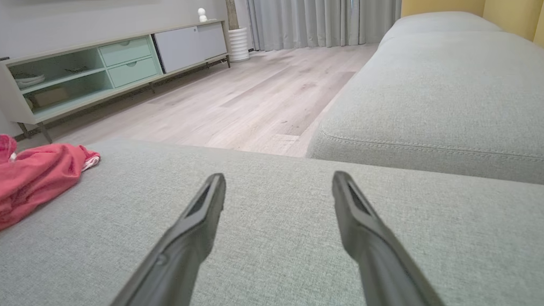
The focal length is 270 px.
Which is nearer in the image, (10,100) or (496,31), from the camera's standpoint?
(496,31)

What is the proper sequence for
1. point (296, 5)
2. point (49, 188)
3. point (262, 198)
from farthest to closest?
point (296, 5), point (49, 188), point (262, 198)

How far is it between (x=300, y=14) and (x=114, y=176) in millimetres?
3568

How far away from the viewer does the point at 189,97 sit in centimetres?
207.6

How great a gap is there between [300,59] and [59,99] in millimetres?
2170

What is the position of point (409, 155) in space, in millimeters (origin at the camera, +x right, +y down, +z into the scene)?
(212, 5, 404)

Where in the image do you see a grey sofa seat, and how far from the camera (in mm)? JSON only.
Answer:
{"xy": [468, 101], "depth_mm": 440}

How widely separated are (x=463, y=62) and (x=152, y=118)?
5.530 feet

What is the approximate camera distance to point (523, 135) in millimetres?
355

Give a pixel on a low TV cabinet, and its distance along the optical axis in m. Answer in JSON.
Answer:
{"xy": [108, 67], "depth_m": 1.837}

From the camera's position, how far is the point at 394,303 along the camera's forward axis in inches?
2.44

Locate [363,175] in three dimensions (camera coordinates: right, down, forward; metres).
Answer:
(0.099, 0.024, 0.283)

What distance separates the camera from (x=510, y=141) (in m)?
0.36

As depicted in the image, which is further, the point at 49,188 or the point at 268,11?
the point at 268,11

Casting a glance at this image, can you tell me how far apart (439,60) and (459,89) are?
0.776 ft

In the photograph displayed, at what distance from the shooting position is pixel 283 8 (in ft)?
11.29

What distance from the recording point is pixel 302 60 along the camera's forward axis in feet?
9.06

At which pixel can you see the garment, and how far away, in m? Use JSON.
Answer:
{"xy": [1, 176], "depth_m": 0.284}

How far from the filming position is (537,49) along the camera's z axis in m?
0.73

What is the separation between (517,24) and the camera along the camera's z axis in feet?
3.72
